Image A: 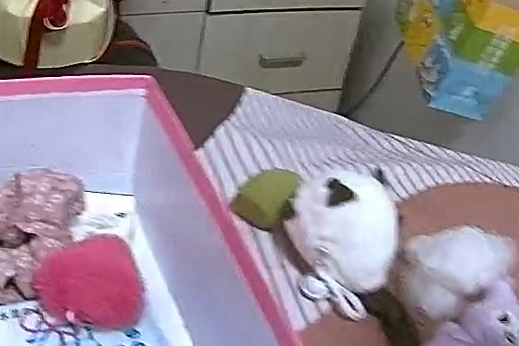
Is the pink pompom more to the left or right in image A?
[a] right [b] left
b
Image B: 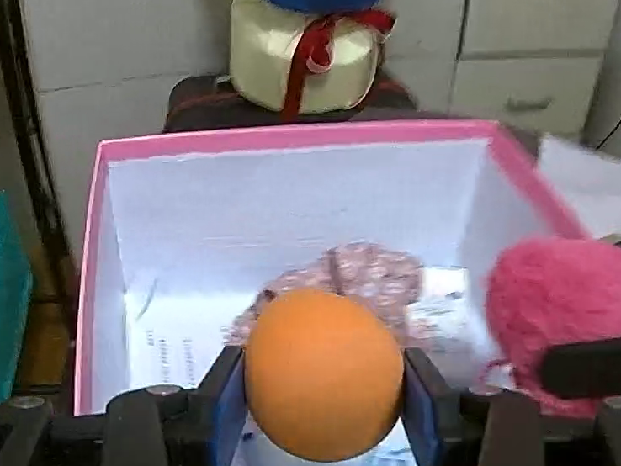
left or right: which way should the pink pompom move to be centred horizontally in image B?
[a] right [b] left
b
